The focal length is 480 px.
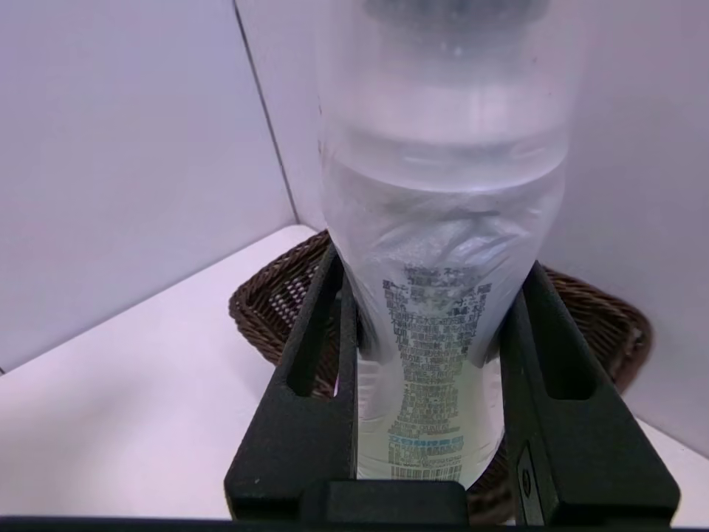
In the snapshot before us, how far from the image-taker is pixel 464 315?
0.087 meters

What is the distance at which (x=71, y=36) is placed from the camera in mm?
469

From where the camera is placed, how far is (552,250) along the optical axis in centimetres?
36.3

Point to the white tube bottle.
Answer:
[432, 347]

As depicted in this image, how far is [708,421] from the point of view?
1.041 feet

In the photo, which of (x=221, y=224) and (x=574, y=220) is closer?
(x=574, y=220)

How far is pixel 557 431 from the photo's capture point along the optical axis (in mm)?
68

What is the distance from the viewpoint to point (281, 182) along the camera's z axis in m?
0.684

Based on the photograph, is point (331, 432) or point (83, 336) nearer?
point (331, 432)

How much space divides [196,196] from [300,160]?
139 millimetres

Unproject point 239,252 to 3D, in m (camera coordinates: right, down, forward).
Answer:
(-0.161, -0.019, 0.686)

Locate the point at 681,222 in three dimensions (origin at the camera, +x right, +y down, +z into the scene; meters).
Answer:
(0.195, -0.026, 0.274)

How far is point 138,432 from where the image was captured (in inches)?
17.94

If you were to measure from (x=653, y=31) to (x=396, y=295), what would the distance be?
0.823 feet

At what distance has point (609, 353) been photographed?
32.6 centimetres

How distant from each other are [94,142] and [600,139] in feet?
1.602

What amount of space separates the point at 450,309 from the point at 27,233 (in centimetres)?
56.2

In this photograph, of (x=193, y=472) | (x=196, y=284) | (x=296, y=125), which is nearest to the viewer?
(x=193, y=472)
